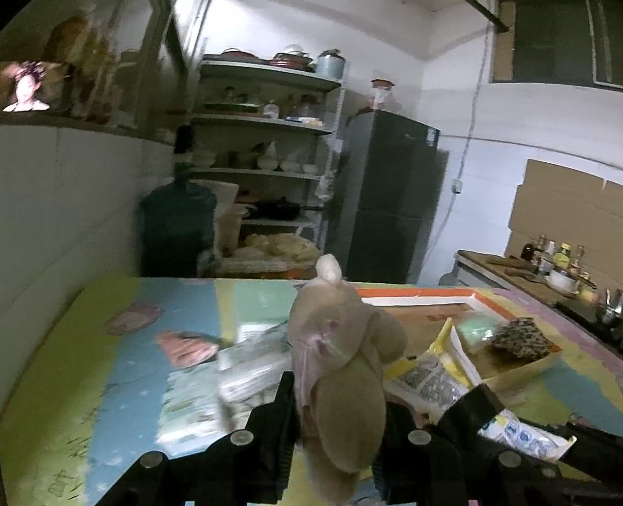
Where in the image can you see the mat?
[64,401]

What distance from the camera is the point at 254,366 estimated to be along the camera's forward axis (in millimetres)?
205

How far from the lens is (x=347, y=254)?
6.995ft

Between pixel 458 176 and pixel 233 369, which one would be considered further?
pixel 458 176

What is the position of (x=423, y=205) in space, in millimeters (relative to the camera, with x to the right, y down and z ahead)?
(855, -387, 2219)

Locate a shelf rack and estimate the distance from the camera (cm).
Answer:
(265,154), 194.2 cm

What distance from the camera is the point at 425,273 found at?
93.55 inches

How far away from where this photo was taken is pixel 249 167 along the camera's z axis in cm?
199.7

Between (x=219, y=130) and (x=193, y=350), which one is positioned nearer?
(x=193, y=350)

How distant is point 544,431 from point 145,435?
27.6 cm

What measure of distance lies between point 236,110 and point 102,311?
5.845 ft

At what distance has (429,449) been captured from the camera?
6.1 centimetres

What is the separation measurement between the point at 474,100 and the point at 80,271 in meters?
2.481

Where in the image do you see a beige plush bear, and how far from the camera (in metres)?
(342,376), 0.077 metres

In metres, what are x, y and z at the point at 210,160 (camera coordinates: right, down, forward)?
(-0.663, -0.625, 1.846)

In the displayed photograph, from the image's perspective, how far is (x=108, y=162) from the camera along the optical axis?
0.529 m

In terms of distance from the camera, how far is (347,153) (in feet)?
7.264

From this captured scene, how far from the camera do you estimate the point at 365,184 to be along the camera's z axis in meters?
1.991

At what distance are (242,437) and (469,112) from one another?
2.489m

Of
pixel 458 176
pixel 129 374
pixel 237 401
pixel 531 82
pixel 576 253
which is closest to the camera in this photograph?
pixel 237 401

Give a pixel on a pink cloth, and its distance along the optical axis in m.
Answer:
[187,346], 0.255 m
